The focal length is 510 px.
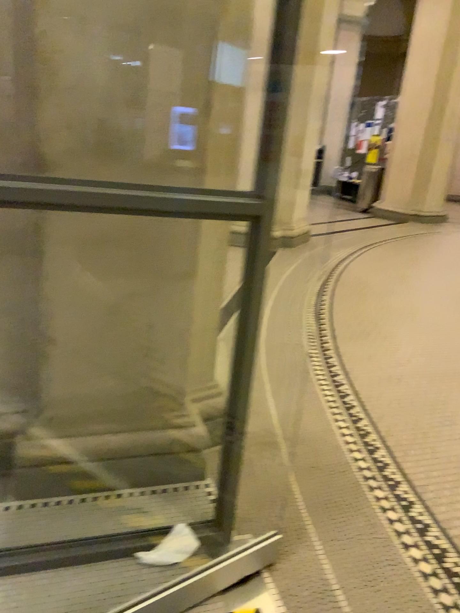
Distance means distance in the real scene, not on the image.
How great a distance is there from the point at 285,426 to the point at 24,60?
6.12 feet

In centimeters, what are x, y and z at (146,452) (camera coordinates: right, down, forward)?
(-32, 59, 197)

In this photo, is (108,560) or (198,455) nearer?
(108,560)

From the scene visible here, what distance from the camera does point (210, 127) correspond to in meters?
1.74

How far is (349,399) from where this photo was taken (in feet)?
9.12

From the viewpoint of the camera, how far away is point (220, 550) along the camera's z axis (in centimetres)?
166

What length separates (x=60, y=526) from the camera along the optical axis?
175cm

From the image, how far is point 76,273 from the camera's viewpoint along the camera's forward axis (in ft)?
5.70

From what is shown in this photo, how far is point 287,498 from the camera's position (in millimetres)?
1965

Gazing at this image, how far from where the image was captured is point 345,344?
11.5ft

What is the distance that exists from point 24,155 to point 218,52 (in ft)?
2.40

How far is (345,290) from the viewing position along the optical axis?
470 centimetres

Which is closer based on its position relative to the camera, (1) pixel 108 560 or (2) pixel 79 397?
(1) pixel 108 560

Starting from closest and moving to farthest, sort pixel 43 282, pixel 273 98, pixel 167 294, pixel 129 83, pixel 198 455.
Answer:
pixel 273 98
pixel 129 83
pixel 43 282
pixel 167 294
pixel 198 455

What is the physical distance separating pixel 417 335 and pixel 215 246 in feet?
7.74

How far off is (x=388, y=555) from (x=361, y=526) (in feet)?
0.45

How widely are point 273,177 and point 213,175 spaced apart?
1.63 feet

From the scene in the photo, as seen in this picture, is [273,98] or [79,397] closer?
[273,98]

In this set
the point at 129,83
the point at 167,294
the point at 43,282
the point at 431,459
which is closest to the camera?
the point at 129,83

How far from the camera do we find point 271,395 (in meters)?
2.76

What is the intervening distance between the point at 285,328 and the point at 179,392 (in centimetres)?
180

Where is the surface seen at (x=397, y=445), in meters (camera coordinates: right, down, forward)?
(0.80, 0.69, 2.40)

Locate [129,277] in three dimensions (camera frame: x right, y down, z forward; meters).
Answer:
(-0.35, -0.08, 1.79)
